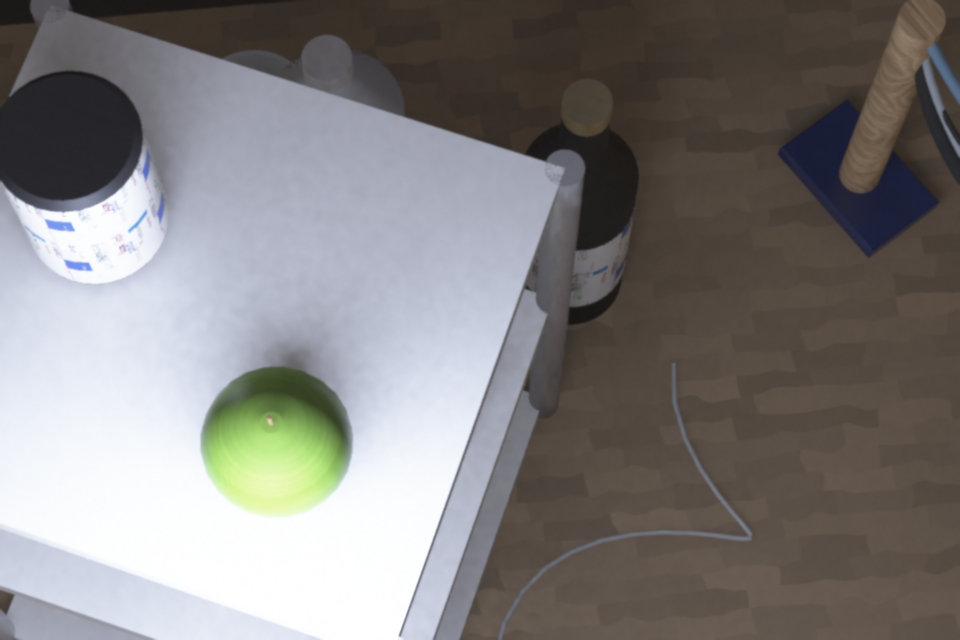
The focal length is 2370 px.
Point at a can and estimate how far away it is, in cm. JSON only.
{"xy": [82, 176], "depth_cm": 113.2}
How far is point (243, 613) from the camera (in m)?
1.386
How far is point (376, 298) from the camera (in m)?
1.229
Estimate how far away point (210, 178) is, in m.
1.251
